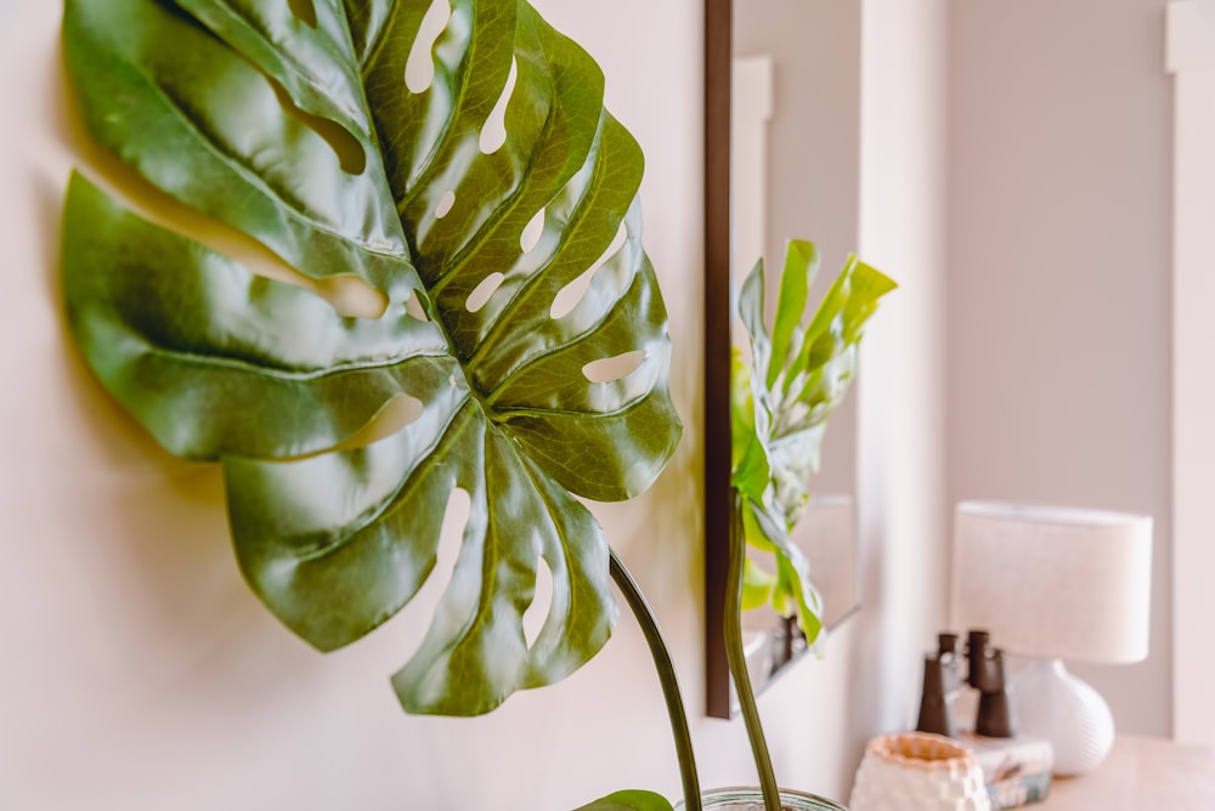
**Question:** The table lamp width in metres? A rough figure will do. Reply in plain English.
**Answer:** About 0.3 m.

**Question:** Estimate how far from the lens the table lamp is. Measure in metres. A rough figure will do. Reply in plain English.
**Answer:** Depth: 2.2 m.

